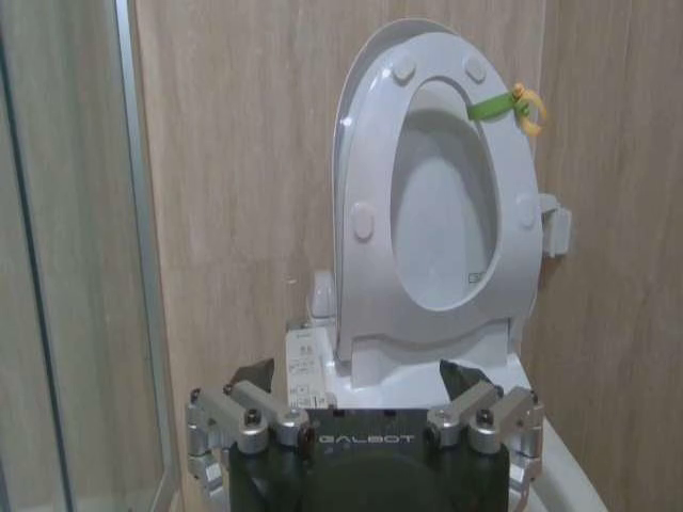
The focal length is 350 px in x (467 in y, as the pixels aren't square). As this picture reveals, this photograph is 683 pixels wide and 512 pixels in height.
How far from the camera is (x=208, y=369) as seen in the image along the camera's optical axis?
3.123ft

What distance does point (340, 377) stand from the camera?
0.68 metres

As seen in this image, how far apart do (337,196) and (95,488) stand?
62.5 centimetres

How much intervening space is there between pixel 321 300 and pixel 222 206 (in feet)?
1.13

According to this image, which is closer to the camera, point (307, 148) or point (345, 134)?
point (345, 134)

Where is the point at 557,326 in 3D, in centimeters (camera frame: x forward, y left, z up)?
(99.3, -61.8, -14.6)

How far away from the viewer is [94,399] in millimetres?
678

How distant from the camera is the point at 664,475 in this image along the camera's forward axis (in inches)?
28.76

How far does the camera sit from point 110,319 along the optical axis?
76.6 cm

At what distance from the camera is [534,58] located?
0.99 m

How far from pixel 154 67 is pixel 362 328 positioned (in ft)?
2.34

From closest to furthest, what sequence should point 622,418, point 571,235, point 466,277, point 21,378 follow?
point 21,378 → point 466,277 → point 622,418 → point 571,235

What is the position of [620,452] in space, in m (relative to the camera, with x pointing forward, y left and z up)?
(0.821, -0.664, -0.348)

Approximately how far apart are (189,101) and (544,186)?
100.0 centimetres

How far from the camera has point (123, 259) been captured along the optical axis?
0.82 meters

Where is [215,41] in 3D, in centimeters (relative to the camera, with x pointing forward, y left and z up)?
(86.7, 32.5, 41.3)

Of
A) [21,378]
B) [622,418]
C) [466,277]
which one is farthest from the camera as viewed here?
[622,418]

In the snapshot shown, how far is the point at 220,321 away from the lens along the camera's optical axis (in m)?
0.95

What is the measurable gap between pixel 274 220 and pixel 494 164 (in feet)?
1.87

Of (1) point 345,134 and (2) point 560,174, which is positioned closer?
(1) point 345,134

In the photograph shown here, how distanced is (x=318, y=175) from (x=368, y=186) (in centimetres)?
39.9

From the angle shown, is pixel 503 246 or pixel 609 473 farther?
pixel 609 473

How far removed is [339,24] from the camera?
901 millimetres
